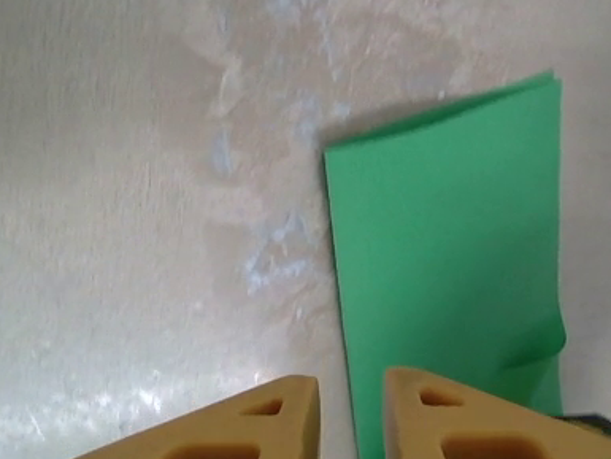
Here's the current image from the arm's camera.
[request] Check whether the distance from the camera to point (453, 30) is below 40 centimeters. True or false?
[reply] True
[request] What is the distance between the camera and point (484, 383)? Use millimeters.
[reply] 223 millimeters.
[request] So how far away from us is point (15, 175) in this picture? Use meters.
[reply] Estimated at 0.125 meters.
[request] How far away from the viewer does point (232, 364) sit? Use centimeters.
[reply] Roughly 16.5 centimeters.
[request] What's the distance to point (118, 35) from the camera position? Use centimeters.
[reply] Close to 12.7 centimeters.
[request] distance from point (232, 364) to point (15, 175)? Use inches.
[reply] I'd say 2.8 inches.
